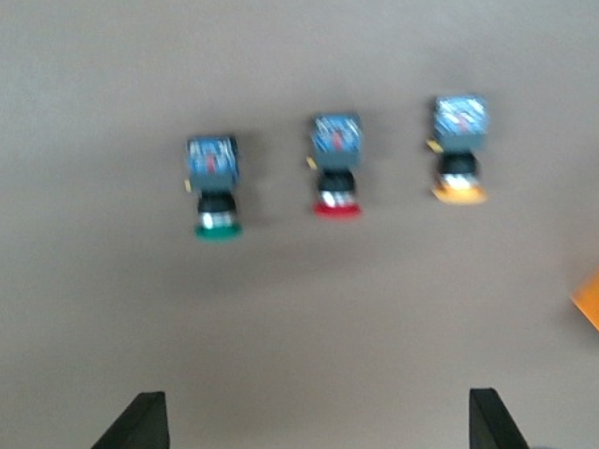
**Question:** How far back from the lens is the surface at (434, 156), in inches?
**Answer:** Depth: 15.4 in.

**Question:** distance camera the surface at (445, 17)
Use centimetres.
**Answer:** The surface at (445, 17) sits about 35.8 cm away.

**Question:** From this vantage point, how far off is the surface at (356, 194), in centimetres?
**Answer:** Approximately 40.8 cm.

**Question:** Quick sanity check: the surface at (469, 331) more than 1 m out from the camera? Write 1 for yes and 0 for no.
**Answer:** 0

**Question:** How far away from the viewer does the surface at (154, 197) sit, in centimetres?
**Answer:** Roughly 42.8 cm.

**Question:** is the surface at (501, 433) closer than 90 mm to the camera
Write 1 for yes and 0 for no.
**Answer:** 0

